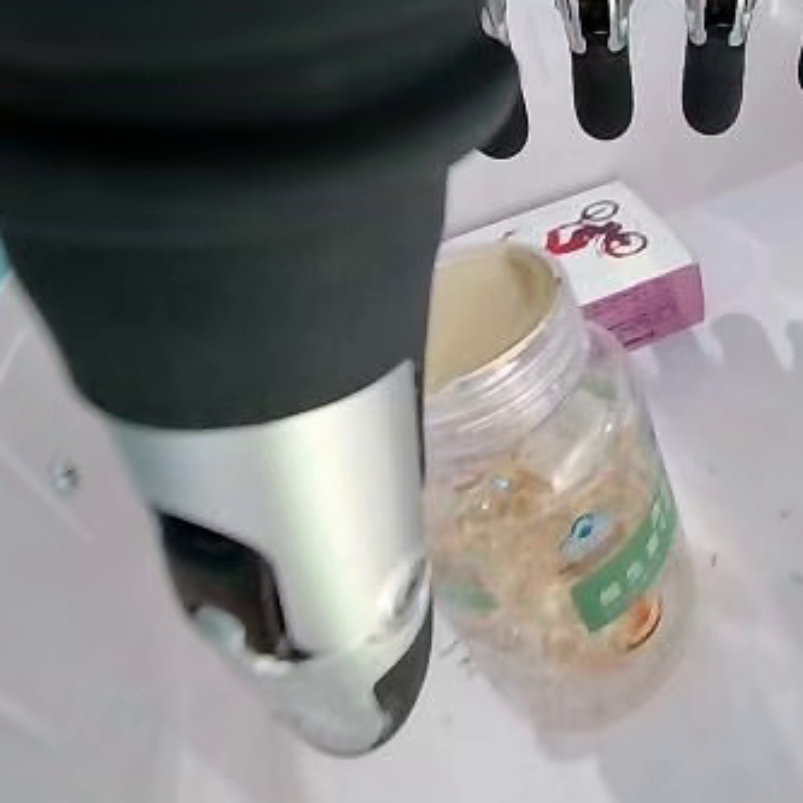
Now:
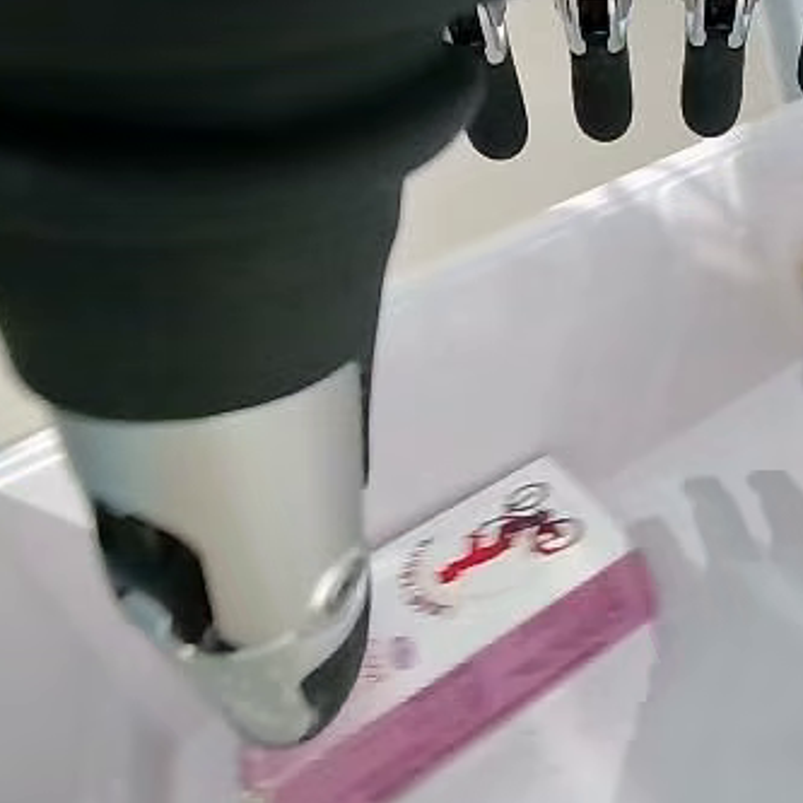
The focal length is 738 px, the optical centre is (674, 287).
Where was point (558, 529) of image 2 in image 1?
[626, 239]
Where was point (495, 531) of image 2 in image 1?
[569, 233]
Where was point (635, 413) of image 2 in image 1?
[707, 155]
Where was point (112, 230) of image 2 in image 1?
on the gripper
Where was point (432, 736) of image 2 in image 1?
hidden
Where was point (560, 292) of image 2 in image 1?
[654, 22]
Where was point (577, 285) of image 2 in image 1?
[671, 18]
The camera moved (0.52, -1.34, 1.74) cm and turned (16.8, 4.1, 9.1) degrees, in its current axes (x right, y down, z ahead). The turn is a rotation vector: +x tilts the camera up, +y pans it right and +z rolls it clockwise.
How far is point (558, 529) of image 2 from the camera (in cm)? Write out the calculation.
Match in image 1: (626, 239)
Lens distortion: small
Without the rotation = (626, 239) rotated by (-16.8, -4.1, -9.1) degrees = (581, 471)
Parallax in y = 471 - 529 = -58 px
Pixels from centre = 471 - 287 = 184 px
Depth = (focal length * move down - pixels from centre * move ahead) / parallax = (738 * (-1.34) - 184 * 1.74) / (-58) = (-988.92 - 320.16) / (-58) = -1309.08 / (-58) = 22.6 cm
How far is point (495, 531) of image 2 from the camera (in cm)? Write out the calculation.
Match in image 1: (569, 233)
Lens distortion: small
Without the rotation = (569, 233) rotated by (-16.8, -4.1, -9.1) degrees = (521, 475)
Parallax in y = 475 - 531 = -56 px
Pixels from centre = 475 - 287 = 188 px
Depth = (focal length * move down - pixels from centre * move ahead) / parallax = (738 * (-1.34) - 188 * 1.74) / (-56) = (-988.92 - 327.12) / (-56) = -1316.04 / (-56) = 23.5 cm
